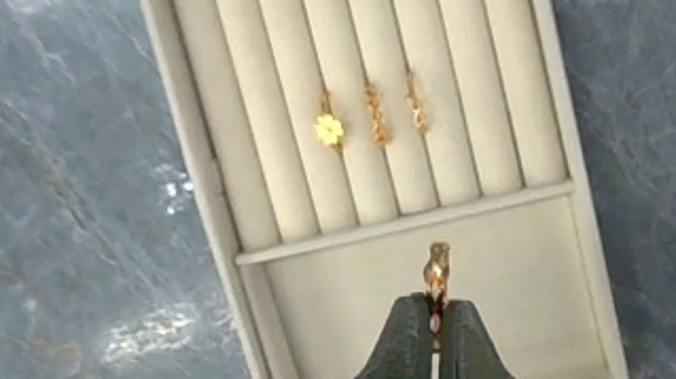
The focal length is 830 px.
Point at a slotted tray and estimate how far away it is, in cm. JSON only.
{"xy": [528, 305], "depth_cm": 31.8}
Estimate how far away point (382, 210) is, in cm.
30.1
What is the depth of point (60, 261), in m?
0.324
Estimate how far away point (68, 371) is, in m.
0.333
